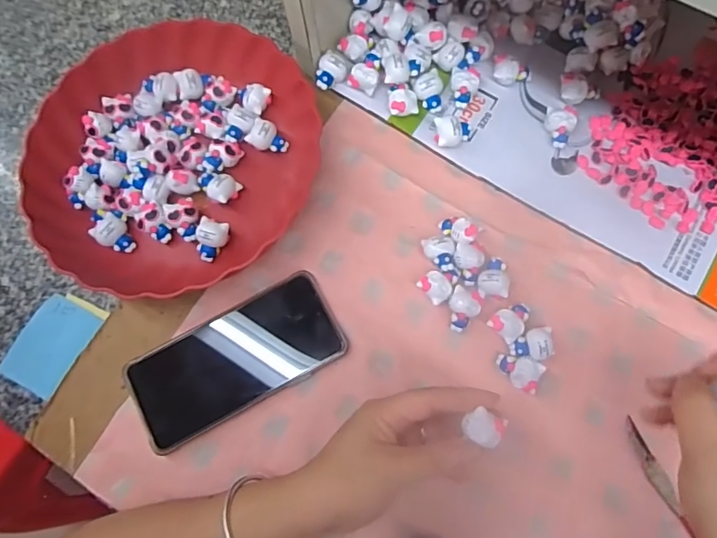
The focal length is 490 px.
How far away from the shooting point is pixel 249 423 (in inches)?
15.15

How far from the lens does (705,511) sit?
0.25 m

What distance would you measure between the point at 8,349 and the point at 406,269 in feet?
1.09

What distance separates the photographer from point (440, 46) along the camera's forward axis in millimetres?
432

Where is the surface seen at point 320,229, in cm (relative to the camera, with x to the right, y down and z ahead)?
(-3.3, -3.4, 42.9)

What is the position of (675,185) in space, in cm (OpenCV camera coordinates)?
(26.9, -7.1, 40.8)

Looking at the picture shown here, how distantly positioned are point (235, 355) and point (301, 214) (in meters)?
0.13

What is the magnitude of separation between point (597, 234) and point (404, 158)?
17.7cm

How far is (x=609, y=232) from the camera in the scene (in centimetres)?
40.3

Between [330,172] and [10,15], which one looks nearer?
[330,172]

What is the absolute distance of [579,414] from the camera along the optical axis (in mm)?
379

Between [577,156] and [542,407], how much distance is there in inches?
8.40

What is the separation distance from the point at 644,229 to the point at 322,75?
0.992 ft

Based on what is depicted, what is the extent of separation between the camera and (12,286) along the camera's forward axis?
0.43 metres

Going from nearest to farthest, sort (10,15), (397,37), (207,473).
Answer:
(207,473) → (397,37) → (10,15)

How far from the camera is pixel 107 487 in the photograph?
0.37 meters

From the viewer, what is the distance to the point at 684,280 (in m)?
0.39

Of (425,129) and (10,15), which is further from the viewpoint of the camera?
(10,15)

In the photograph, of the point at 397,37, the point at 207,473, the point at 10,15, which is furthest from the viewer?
the point at 10,15

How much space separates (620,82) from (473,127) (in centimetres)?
14.1

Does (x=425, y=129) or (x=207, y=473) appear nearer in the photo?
(x=207, y=473)

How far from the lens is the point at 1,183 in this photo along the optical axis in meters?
0.46

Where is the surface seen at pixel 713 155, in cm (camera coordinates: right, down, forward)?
(30.2, -9.6, 40.7)
